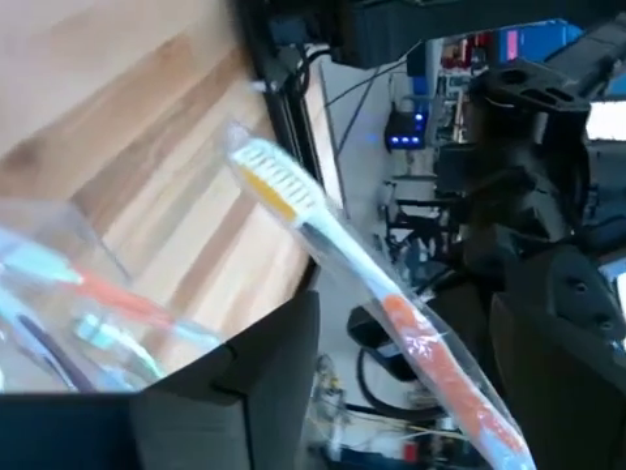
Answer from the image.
what's the forward distance to the wrapped toothbrush near <354, 281> from the fingertips along the tool axis
Use mm. Reply in plain English. Answer: About 22 mm.
Is the wrapped toothbrush near <354, 281> positioned to the left or right of the gripper in this frame? Reply in plain English. Answer: Hmm, left.
